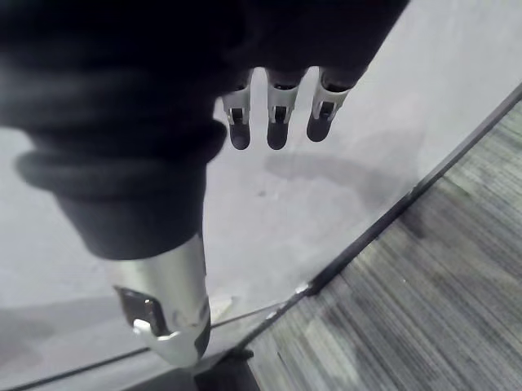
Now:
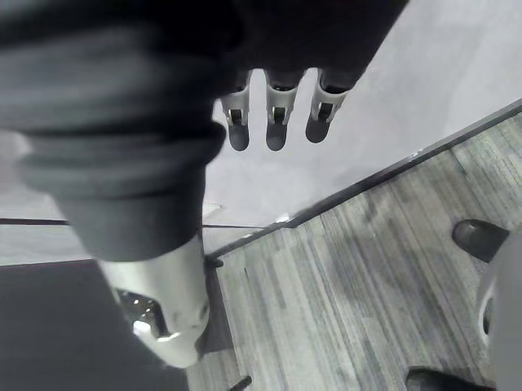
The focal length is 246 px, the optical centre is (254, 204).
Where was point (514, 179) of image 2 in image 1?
[520, 187]
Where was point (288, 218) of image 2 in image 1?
[308, 286]
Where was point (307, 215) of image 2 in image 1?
[326, 277]
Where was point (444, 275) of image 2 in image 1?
[498, 307]
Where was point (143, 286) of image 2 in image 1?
on the gripper
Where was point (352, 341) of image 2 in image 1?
out of view
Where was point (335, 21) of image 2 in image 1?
on the gripper
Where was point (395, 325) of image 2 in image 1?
[470, 381]
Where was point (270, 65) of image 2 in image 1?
on the gripper
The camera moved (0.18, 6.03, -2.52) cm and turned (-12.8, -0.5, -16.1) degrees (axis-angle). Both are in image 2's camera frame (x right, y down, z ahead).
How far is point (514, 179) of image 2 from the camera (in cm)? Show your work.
Match in image 1: (520, 187)
Lens distortion: too large to triangulate
Estimated depth ≈ 48.7 cm
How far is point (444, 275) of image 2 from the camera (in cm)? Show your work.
Match in image 1: (498, 307)
Lens distortion: too large to triangulate
Estimated depth ≈ 53.0 cm
